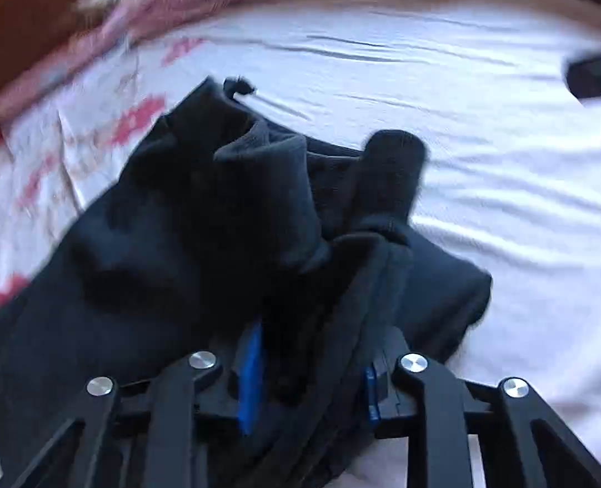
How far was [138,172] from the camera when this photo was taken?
0.170 meters

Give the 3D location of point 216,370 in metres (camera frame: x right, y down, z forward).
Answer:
(-0.020, 0.031, 0.078)

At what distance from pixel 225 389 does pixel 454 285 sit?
3.65 inches

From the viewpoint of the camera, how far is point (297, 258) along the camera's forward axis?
0.109 metres

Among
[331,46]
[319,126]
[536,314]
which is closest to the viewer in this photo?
[536,314]

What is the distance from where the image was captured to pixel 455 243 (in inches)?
6.79

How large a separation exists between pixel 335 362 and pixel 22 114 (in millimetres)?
1242

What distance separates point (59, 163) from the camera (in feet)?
1.380

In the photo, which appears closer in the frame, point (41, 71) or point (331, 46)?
point (331, 46)

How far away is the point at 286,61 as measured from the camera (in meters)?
0.350

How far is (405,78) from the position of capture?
0.875 ft

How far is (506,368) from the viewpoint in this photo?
12.9 cm

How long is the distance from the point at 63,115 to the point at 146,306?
709mm

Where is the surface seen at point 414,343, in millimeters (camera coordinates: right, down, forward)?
(41, 37, 117)

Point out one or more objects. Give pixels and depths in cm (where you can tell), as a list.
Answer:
- pants [207,243]
- sheet [500,175]: 18.5 cm

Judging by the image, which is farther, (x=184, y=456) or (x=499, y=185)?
(x=499, y=185)

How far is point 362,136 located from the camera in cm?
24.0

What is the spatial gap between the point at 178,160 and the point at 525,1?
0.457 m
